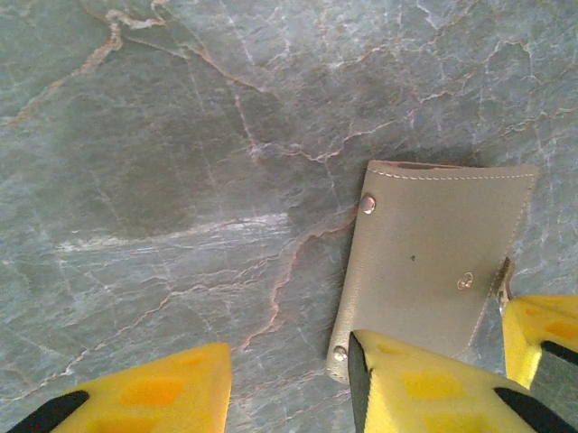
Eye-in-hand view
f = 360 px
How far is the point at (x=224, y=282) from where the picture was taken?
14.0 cm or so.

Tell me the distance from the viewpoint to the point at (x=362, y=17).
The camera is 11.6 cm from the point at (x=362, y=17).

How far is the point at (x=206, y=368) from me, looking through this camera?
Its depth is about 7.3 cm.

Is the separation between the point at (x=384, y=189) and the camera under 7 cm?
No.

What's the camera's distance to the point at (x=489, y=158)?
15.9 cm from the camera.

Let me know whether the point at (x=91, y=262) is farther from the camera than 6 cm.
Yes.

